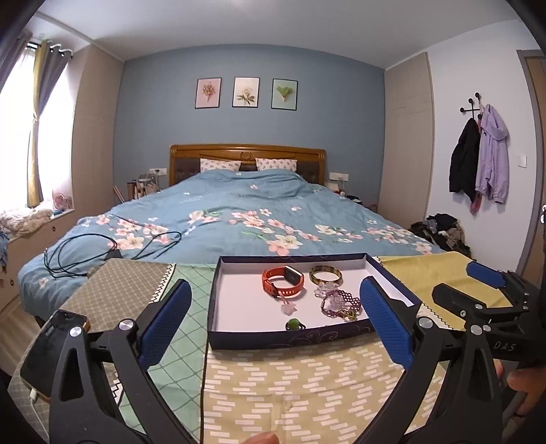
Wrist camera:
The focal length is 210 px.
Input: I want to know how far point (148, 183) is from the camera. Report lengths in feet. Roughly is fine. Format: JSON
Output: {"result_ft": 7}
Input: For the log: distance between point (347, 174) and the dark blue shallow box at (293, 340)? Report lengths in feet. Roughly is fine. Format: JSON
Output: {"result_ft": 8}
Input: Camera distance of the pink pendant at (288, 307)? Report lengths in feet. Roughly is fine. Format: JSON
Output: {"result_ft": 1}
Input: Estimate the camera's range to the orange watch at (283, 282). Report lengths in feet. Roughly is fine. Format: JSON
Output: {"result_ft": 1}
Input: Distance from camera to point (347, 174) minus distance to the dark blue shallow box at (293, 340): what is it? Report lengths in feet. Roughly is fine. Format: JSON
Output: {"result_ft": 8}
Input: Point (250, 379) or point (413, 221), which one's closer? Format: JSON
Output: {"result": "point (250, 379)"}
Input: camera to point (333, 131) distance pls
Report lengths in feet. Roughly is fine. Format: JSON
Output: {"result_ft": 8}
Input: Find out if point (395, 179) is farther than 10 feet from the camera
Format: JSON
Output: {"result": false}
